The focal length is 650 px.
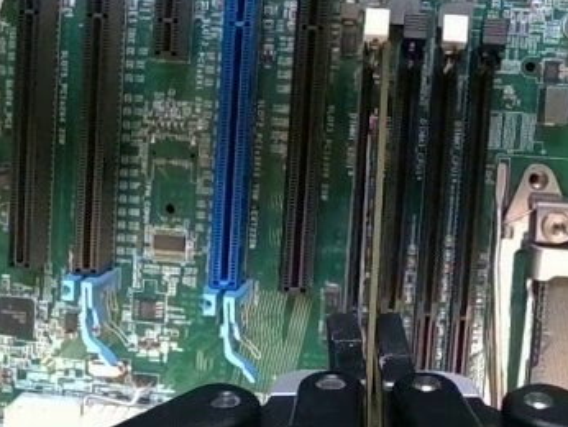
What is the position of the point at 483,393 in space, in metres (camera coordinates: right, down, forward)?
(0.058, 0.052, 0.192)

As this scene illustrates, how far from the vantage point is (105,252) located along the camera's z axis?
19.7 centimetres

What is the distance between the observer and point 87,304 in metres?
0.188

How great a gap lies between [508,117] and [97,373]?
0.145 meters

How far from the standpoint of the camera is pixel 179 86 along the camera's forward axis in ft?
0.627

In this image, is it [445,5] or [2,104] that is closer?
[445,5]

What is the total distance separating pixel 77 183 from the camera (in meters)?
0.194

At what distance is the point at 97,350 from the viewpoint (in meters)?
0.188

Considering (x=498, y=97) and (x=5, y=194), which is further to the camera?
(x=5, y=194)

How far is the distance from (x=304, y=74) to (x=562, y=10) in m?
0.076

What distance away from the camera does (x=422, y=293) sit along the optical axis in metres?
0.189

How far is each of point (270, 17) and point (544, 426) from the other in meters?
0.131

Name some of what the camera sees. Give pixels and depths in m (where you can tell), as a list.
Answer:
- white latch (378,25): 0.164 m
- ram (378,161)

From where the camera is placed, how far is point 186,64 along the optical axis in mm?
190

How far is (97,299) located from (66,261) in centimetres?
2.0

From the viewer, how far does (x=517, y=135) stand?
181 millimetres

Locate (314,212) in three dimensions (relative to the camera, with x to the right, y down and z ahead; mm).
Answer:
(9, -1, 188)
